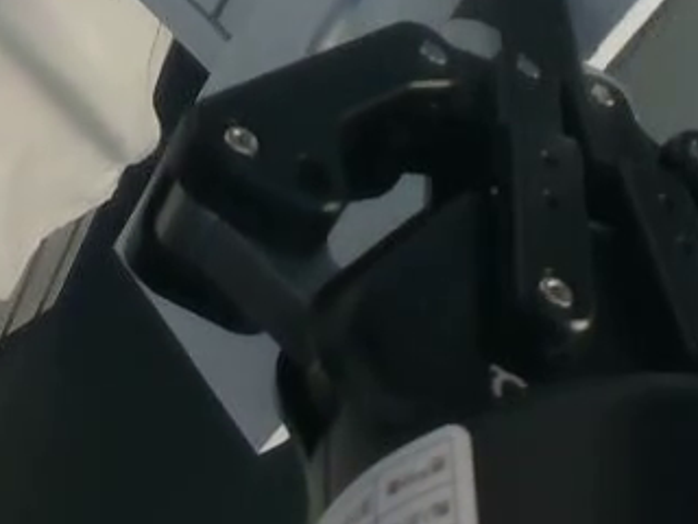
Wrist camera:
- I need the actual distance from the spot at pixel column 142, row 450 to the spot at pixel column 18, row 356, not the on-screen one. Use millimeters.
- 142 millimeters
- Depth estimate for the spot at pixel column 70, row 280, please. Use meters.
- 1.203 meters
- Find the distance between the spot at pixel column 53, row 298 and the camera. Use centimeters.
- 120.9 centimeters
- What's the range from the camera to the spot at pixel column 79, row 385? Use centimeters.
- 119.4 centimeters
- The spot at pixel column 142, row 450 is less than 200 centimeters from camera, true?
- Yep
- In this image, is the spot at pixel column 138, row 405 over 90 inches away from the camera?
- Nope
